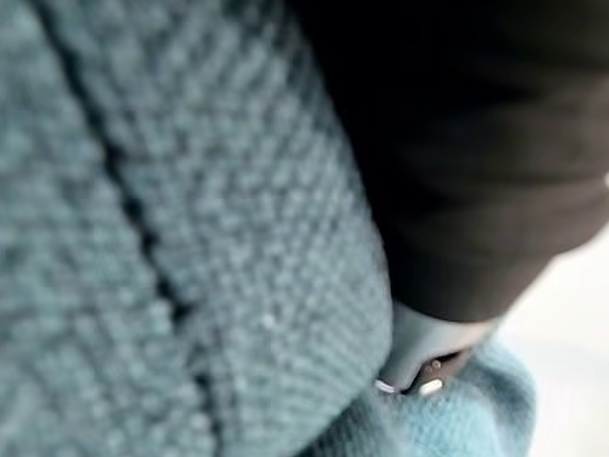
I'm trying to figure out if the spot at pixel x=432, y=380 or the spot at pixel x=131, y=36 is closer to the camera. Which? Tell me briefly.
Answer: the spot at pixel x=131, y=36
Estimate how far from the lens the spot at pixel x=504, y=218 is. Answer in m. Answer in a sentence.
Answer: I'd say 0.063 metres.
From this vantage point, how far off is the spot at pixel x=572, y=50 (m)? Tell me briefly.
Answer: 0.051 metres, roughly.
